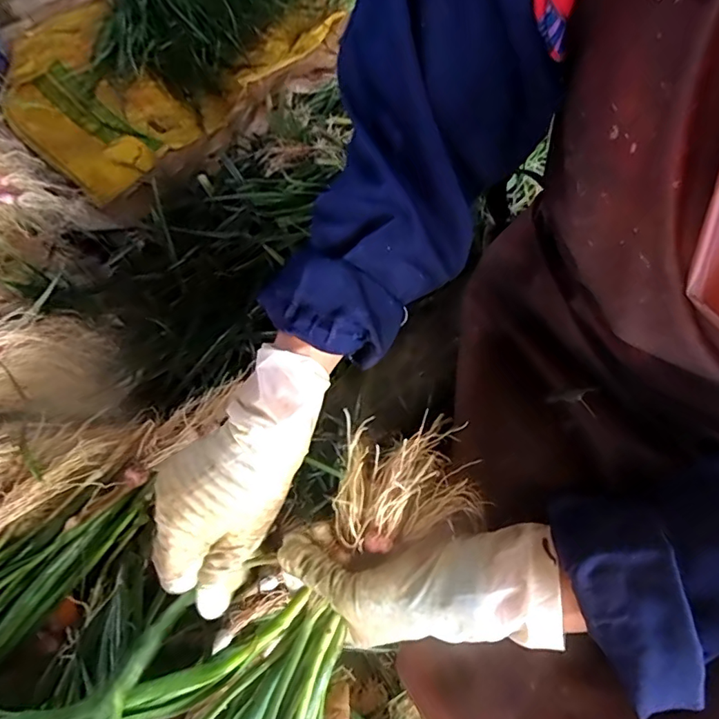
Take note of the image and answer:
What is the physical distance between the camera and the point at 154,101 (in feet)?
3.645

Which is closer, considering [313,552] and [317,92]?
[313,552]

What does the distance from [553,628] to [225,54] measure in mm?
1164

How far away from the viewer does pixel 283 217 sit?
0.684 meters

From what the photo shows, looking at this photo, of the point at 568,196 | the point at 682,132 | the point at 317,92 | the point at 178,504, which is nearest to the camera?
the point at 682,132

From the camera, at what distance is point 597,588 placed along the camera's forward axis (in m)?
0.252

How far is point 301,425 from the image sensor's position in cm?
35.2

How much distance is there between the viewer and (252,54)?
108.3 cm

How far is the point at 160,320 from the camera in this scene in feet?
2.485

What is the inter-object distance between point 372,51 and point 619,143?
0.161 m

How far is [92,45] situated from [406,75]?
118.3 cm

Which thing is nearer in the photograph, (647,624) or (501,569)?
(647,624)

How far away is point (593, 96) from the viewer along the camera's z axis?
23.5 centimetres

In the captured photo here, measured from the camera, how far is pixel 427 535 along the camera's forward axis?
33.8 cm

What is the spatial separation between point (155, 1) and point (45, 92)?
0.281 meters

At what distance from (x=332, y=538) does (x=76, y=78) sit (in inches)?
45.87

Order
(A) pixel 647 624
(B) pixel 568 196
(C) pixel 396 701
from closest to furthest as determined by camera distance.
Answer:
(A) pixel 647 624 → (B) pixel 568 196 → (C) pixel 396 701

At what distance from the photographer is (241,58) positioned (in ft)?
3.576

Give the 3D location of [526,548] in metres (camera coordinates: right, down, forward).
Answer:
(0.103, 0.116, 0.296)

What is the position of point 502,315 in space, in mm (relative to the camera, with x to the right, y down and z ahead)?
(127, -36, 437)

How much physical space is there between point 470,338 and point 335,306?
0.159m

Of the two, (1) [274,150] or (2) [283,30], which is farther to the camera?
(2) [283,30]

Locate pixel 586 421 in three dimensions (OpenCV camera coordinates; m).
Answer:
(0.175, 0.048, 0.370)
